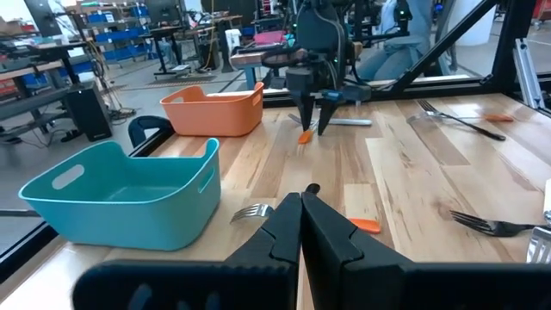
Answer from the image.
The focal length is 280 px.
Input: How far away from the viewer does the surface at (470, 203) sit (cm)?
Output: 31.6 cm.
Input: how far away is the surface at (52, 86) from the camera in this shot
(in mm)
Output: 3410 mm.
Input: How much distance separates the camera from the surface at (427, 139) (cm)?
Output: 46.6 cm.
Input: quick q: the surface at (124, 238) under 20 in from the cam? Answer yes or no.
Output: Yes.
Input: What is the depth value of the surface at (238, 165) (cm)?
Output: 46.3 cm.
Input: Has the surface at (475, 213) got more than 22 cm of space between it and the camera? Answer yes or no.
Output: Yes.
